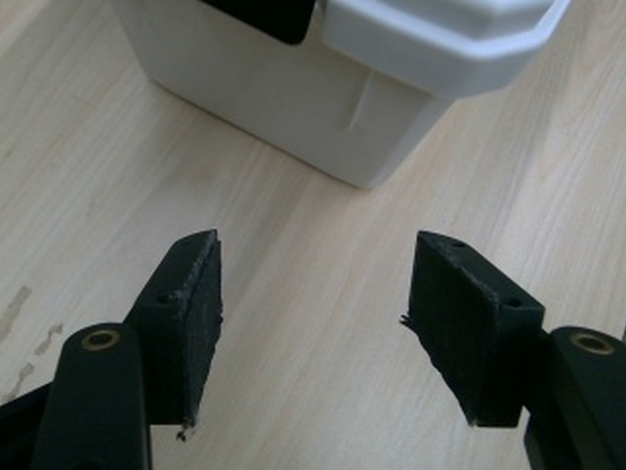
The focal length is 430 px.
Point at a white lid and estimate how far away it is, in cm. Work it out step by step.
Pixel: (454, 46)
Edges: (333, 48), (538, 48)
Span in pixels = 538 - 333 = 205 px
Real span ≈ 5.3 cm
Depth = focal length × real span / span in pixels = 430 × 5.3 / 205 = 11.1 cm
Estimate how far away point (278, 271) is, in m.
0.228
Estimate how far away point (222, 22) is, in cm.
15.8
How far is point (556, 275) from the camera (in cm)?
23.3
